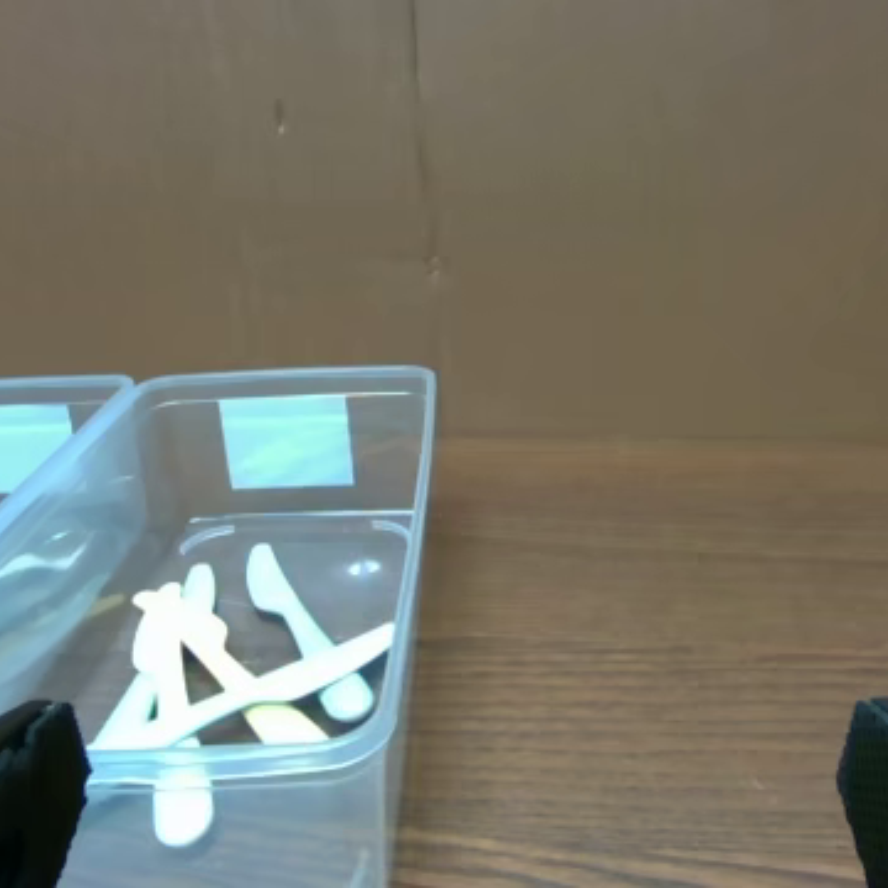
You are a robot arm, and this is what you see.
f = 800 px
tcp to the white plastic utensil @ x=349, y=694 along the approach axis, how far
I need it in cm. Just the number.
21.2
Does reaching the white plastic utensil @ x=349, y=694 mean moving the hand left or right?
left
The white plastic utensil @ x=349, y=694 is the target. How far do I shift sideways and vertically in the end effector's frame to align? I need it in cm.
4.9 to the left and 18.5 down
